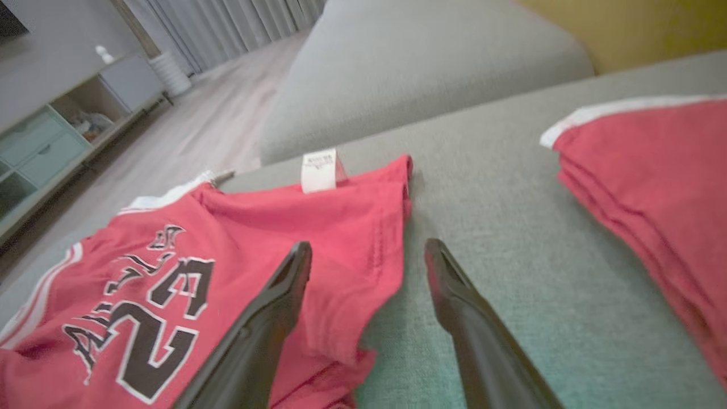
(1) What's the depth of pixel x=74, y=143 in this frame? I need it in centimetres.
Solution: The distance between the lens and pixel x=74, y=143 is 169.3 centimetres.
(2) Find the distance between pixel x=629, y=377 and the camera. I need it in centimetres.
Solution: The distance between the lens and pixel x=629, y=377 is 10.1 centimetres.
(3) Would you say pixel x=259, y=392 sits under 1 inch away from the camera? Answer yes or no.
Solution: No
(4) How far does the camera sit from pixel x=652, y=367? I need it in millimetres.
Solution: Pixel x=652, y=367 is at a depth of 101 millimetres.
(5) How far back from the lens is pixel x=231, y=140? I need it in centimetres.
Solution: The depth of pixel x=231, y=140 is 148.2 centimetres.
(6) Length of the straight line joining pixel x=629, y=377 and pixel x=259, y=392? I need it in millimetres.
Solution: Measured in 3D, the distance from pixel x=629, y=377 to pixel x=259, y=392 is 131 millimetres.
